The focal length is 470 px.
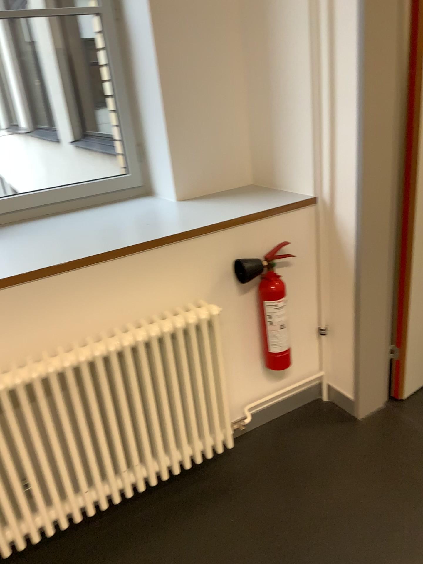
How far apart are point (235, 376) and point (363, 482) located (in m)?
0.62

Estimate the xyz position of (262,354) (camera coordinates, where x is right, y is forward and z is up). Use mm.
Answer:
(213, 1932, -326)

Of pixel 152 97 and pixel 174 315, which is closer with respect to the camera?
pixel 174 315

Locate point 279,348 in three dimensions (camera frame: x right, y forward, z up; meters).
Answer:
(0.28, 1.88, -0.29)

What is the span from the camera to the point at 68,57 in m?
4.41

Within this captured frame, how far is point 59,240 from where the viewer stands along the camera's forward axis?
1693 mm

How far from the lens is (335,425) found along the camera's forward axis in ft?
6.67

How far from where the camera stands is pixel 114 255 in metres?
1.53

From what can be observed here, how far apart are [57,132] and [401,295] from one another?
3939mm

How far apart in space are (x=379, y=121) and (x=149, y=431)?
4.40ft

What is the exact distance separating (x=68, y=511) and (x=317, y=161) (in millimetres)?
1562

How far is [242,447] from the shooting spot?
1.96 metres

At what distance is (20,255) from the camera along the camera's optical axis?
5.10ft

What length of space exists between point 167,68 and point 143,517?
1732 mm

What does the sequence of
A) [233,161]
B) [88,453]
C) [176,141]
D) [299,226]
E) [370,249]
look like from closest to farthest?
[88,453], [370,249], [299,226], [176,141], [233,161]

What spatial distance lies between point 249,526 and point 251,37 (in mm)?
1925

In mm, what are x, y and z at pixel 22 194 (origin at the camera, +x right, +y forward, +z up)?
(-831, 2062, 361)

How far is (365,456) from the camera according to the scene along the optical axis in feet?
6.06

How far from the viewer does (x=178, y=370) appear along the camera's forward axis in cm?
163

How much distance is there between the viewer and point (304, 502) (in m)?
1.68

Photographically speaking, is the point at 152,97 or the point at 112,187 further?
the point at 112,187

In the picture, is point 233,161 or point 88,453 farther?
point 233,161

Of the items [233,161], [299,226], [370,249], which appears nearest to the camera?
[370,249]
